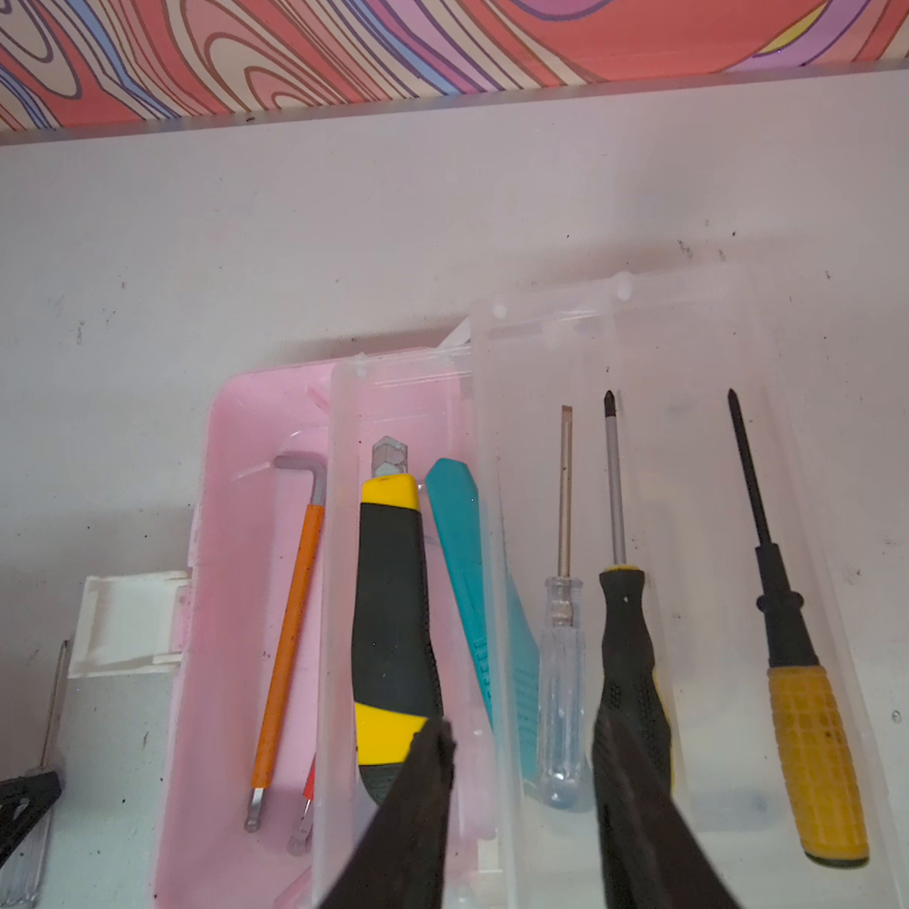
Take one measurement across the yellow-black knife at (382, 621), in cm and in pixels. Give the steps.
True size ≈ 3.5 cm
Edge pixels: (353, 623), (429, 618)
Apparent size = √((429 − 353)² + (623 − 618)²) = 76 px
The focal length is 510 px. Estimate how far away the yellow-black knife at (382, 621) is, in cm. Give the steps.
Depth = focal length × true size / apparent size = 510 × 3.5 / 76 = 23.5 cm
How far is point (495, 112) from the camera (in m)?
0.46
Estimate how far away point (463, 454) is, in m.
0.28
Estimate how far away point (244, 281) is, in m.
0.43
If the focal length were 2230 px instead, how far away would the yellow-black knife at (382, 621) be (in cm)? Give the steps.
Depth = focal length × true size / apparent size = 2230 × 3.5 / 76 = 102.7 cm
